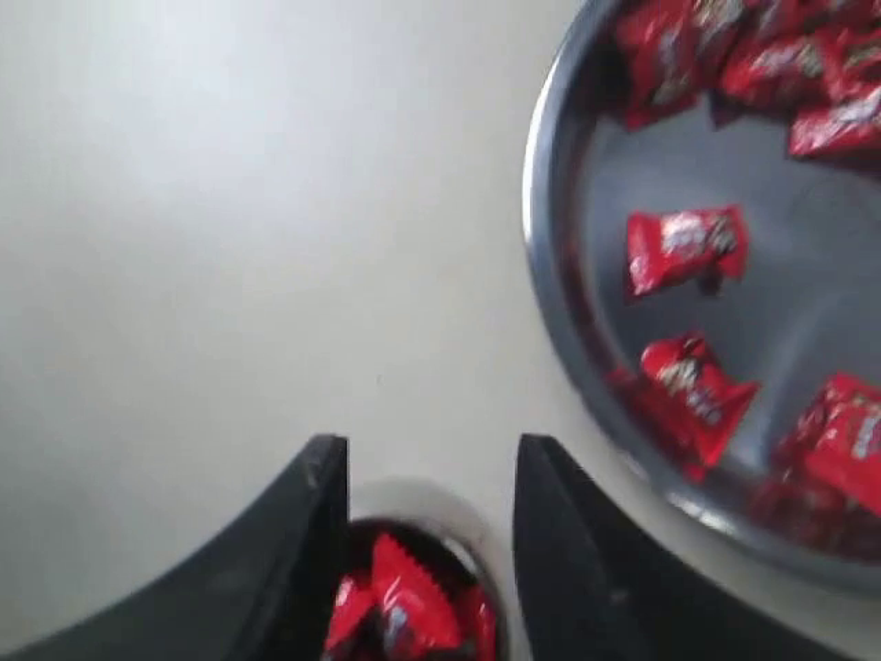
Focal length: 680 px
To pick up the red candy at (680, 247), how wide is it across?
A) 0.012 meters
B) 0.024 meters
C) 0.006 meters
B) 0.024 meters
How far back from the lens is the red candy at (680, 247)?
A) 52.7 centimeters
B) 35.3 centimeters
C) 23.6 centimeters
C) 23.6 centimeters
